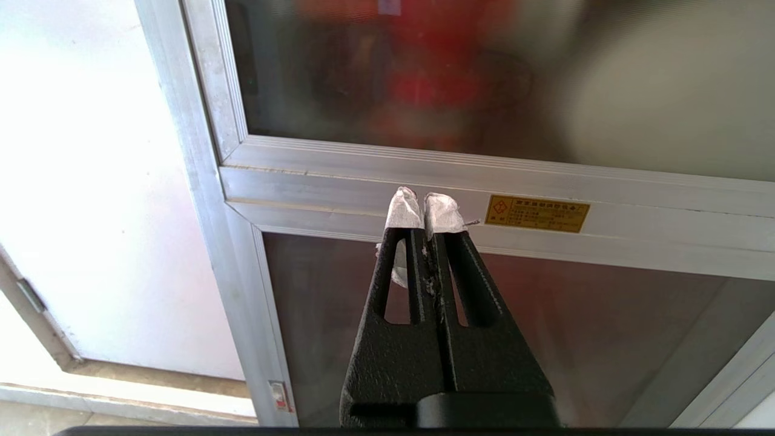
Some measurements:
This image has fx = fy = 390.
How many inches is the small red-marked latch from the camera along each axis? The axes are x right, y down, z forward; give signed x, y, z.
[-6.6, 9.9, 23.1]
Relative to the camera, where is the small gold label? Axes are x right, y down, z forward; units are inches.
[5.6, -0.2, 14.1]
